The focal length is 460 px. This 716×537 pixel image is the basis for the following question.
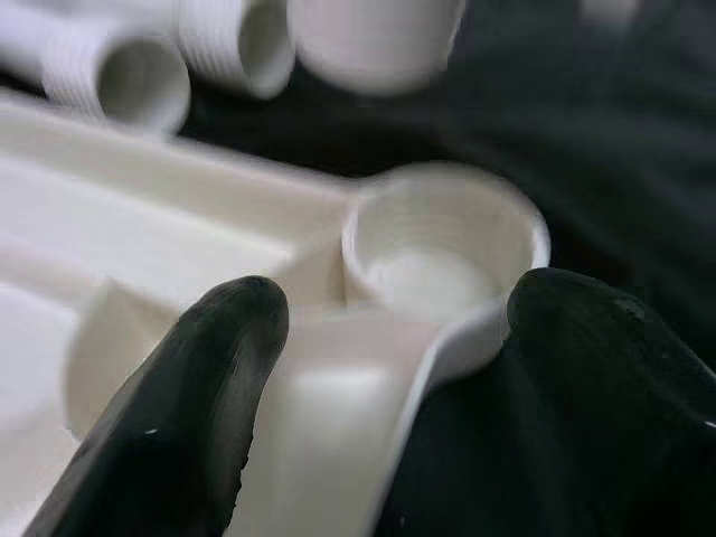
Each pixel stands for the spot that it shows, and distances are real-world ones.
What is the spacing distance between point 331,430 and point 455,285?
6.8cm

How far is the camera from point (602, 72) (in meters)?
0.27

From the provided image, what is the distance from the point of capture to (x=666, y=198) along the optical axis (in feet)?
0.65

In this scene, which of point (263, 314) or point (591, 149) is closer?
point (263, 314)

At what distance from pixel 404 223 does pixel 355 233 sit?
2.2 centimetres

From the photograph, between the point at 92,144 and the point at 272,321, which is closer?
the point at 272,321

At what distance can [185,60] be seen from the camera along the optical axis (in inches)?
8.68

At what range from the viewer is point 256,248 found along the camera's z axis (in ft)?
0.57

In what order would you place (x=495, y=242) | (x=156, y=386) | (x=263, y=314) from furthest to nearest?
(x=495, y=242), (x=263, y=314), (x=156, y=386)

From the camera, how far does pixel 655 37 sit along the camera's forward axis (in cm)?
30.7

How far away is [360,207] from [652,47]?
26.2cm

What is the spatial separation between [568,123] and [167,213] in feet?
0.65

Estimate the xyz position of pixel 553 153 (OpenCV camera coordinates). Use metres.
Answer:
(0.088, -0.053, 0.214)

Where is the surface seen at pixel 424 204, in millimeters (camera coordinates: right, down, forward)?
(22, -24, 172)

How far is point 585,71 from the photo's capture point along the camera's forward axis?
272 millimetres

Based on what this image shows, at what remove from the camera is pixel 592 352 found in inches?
2.78

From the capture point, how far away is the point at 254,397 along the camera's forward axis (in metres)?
0.08

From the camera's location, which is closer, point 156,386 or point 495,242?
point 156,386

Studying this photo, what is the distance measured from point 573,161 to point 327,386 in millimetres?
156

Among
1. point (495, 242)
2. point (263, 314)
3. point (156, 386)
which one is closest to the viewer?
point (156, 386)

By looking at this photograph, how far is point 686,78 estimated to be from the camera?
0.897 ft

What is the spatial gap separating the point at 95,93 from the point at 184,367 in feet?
0.62

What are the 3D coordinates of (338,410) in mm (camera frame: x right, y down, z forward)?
(-8, 41, 131)
